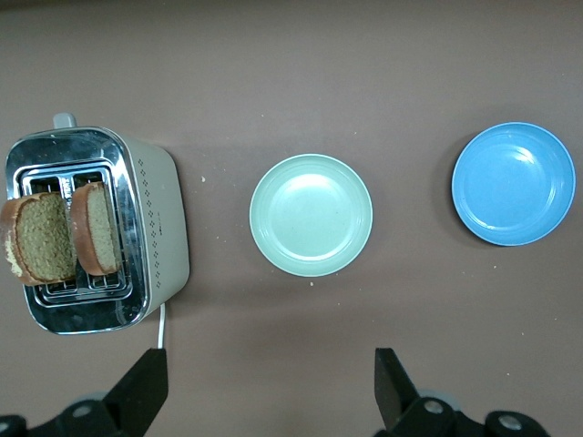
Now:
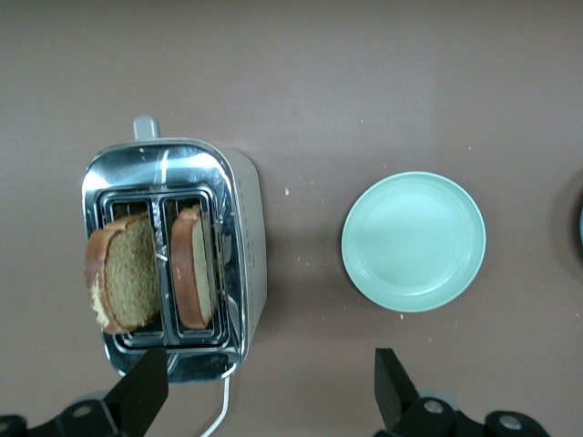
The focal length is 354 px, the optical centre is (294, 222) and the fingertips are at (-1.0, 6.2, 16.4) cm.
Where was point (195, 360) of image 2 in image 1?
[103, 308]
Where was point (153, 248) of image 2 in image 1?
[66, 216]
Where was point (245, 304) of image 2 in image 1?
[145, 259]
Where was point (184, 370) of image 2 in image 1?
[96, 319]
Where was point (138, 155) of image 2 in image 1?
[50, 140]
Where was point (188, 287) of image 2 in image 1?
[83, 236]
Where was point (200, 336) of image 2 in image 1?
[109, 289]
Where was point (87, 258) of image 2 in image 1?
[3, 220]
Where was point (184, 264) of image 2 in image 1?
[80, 218]
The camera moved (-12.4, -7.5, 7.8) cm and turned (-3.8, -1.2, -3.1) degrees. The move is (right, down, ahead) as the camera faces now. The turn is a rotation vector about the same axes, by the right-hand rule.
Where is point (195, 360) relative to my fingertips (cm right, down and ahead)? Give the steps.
Same point in image 1: (103, 308)
Lens distortion: small
Corrected for the turn = (103, 308) rotated by (3.8, 1.2, 3.1) degrees = (111, 273)
Disparity in y = 273 - 360 = -87 px
Pixels from centre = 273 - 222 = 51 px
Depth = (focal length * move down - pixels from centre * move ahead) / disparity = (354 * (-7.5) - 51 * 7.8) / (-87) = (-2655 - 397.8) / (-87) = -3052.8 / (-87) = 35.1 cm
Right of the camera = (x - centre x) * depth / focal length = (195 - 294) * 35.1 / 354 = -9.8 cm
Down from the camera = (y - centre y) * depth / focal length = (360 - 222) * 35.1 / 354 = 13.7 cm
Offset = (right, down, depth) - fingertips = (-9.8, 13.7, 35.1) - (-1.0, 6.2, 16.4) = (-8.8, 7.5, 18.7) cm
Would the fingertips close on that exact spot? no
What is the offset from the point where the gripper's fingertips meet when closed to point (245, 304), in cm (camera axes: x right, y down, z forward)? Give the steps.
Same point in image 1: (145, 259)
Lens distortion: small
Corrected for the turn = (145, 259) rotated by (3.8, 1.2, 3.1) degrees = (153, 227)
Disparity in x = 153 - 245 = -92 px
Pixels from centre = 153 - 294 = -141 px
Depth = (focal length * move right - pixels from centre * move ahead) / disparity = (354 * (-12.4) - (-141) * 7.8) / (-92) = (-4389.6 - (-1099.8)) / (-92) = -3289.8 / (-92) = 35.8 cm
Right of the camera = (x - centre x) * depth / focal length = (245 - 294) * 35.8 / 354 = -5.0 cm
Down from the camera = (y - centre y) * depth / focal length = (304 - 222) * 35.8 / 354 = 8.3 cm
Offset = (right, down, depth) - fingertips = (-5.0, 8.3, 35.8) - (-1.0, 6.2, 16.4) = (-4.0, 2.1, 19.4) cm
Would the fingertips close on that exact spot? no
